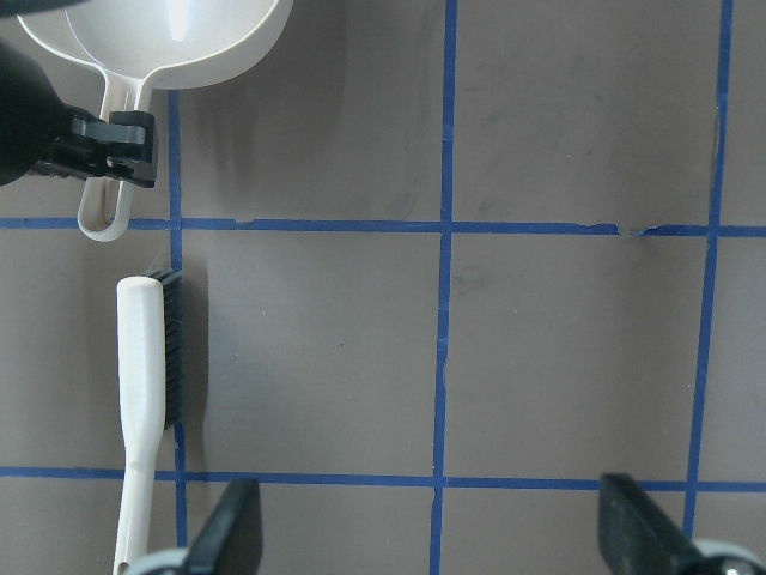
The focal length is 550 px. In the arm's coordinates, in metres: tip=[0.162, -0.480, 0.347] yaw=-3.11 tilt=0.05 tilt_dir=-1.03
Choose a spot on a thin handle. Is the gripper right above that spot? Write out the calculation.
Thin handle: at (123, 92)
Where the gripper would land: (410, 332)
Error right in the picture ≈ -0.203 m
Error up in the picture ≈ 0.190 m
Picture right, in the arm's axes = (cos(yaw), sin(yaw)) = (cos(-3.11), sin(-3.11)) = (-1.000, -0.032)
Picture up, in the arm's axes = (-sin(yaw), cos(yaw)) = (0.032, -1.000)
Move = error right × picture right + error up × picture up = -0.203 × (-1.000, -0.032) + 0.190 × (0.032, -1.000) = (0.209, -0.184) m
Goal = tip + move = (0.162, -0.480) + (0.209, -0.184) = (0.371, -0.664) m
Length of the move = √(0.209² + (-0.184)²) = 0.278 m
Lined up (within 0.02 m)? 0.278 ≥ 0.02, so no
